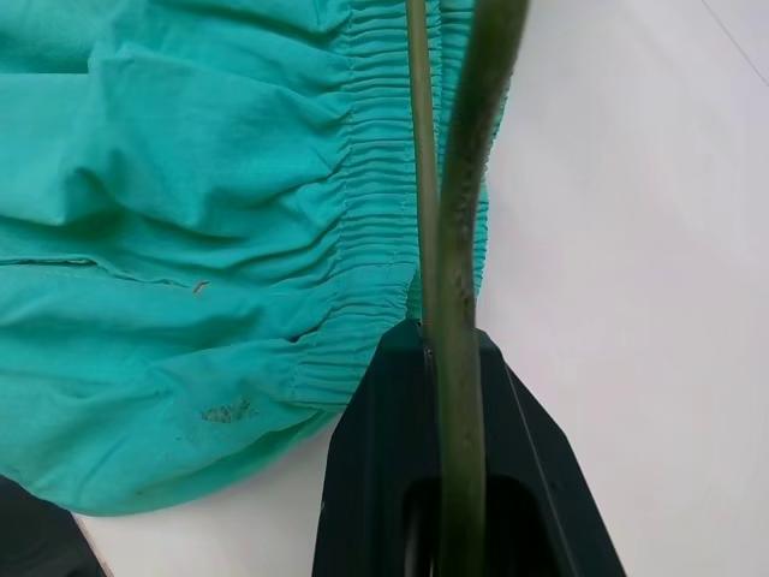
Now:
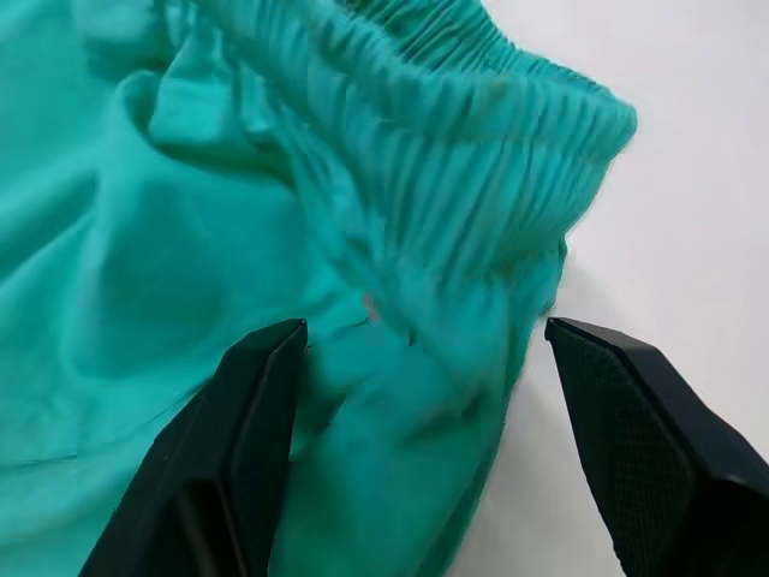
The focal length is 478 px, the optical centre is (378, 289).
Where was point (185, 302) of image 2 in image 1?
[295, 345]
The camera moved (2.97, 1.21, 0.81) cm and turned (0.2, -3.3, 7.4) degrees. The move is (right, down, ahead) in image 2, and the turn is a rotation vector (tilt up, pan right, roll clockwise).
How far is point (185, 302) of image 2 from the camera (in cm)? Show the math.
Same point in image 1: (295, 345)
Lens distortion: small
Without the rotation = (295, 345) rotated by (-0.2, 3.3, -7.4) degrees = (331, 355)
Parallax in x = 331 - 185 = 146 px
Pixels from centre = 331 - 378 = -47 px
Depth = (focal length * move right - pixels from centre * move ahead) / parallax = (478 * 2.97 - (-47) * 0.81) / 146 = (1419.66 - (-38.07)) / 146 = 1457.73 / 146 = 10.0 cm
